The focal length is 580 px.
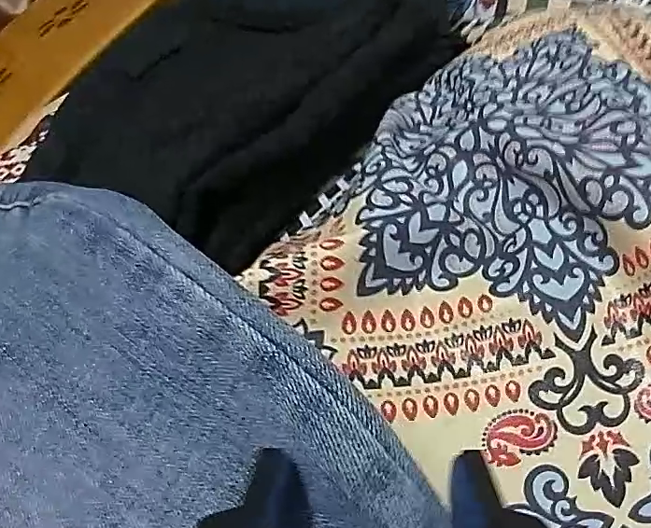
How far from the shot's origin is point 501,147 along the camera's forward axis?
0.528 ft

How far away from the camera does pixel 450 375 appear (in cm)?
13.4

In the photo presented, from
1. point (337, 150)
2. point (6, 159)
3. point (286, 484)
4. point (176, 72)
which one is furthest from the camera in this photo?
point (6, 159)

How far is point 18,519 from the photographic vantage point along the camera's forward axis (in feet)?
0.342

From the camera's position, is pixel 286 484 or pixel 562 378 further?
pixel 562 378

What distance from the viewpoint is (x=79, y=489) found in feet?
0.357

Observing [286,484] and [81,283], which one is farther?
[81,283]

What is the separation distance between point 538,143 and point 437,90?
0.220 ft

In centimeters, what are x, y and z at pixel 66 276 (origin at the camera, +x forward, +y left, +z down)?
(13.9, 6.7, 0.2)

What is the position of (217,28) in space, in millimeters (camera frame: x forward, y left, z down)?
(336, 69, -148)

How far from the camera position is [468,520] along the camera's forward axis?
3.67 inches

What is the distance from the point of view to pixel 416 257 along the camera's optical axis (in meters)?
0.148

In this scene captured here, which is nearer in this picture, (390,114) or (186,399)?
(186,399)

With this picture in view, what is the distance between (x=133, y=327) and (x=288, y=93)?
0.331 feet

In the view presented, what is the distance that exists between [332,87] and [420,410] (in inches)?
4.74

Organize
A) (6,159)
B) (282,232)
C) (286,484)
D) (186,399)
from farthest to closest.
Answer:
(6,159) > (282,232) > (186,399) > (286,484)

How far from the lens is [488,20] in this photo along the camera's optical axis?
35.0cm

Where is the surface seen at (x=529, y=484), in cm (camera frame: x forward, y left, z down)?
(11.6, -4.5, 4.8)

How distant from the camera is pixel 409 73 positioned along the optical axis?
0.227 meters

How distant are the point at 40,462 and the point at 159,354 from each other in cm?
3.8

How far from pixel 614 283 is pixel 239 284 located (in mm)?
95

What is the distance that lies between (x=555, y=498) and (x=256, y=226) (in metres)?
0.111

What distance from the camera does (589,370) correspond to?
12.8 centimetres
